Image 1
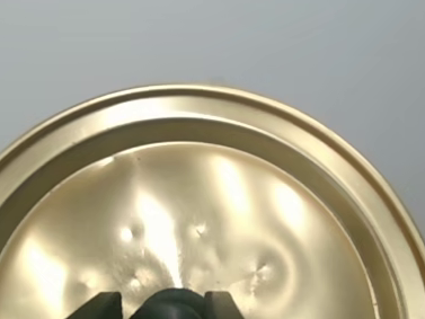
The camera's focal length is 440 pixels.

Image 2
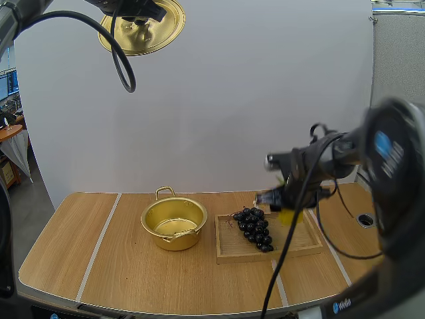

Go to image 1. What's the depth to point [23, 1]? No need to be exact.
28 cm
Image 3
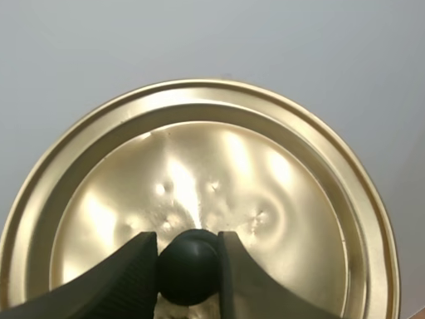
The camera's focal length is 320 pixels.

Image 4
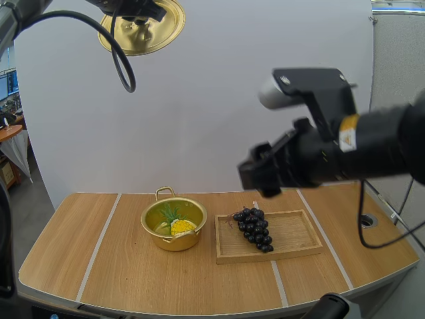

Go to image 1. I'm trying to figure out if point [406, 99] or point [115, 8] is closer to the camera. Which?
point [115, 8]
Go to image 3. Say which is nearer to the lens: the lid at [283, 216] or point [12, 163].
the lid at [283, 216]
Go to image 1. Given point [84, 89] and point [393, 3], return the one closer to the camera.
point [84, 89]
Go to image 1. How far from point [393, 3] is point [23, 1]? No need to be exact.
27 cm
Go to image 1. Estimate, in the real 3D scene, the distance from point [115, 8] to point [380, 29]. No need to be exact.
20 cm
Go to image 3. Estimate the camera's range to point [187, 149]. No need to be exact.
16 cm
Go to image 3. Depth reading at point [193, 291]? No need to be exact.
12 cm
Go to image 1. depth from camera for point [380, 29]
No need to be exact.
35 cm
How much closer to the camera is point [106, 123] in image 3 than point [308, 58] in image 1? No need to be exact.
19 cm
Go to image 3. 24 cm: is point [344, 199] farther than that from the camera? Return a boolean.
false
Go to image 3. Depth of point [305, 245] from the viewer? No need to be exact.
14 cm
